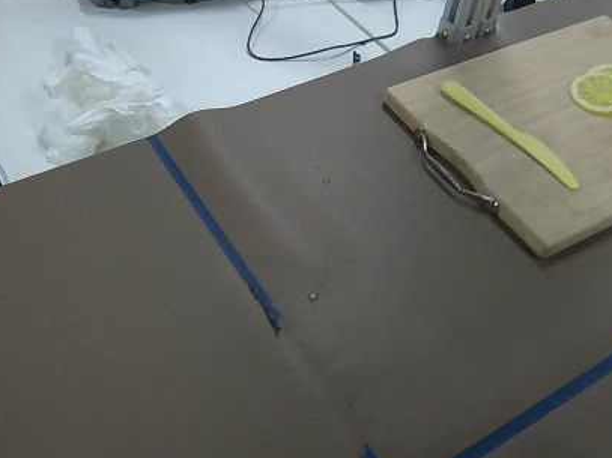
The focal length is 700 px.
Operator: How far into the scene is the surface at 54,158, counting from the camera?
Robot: 779 millimeters
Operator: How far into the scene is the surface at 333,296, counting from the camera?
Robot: 569 millimeters
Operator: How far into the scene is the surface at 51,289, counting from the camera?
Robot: 550 millimeters
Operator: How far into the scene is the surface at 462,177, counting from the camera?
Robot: 662 millimeters
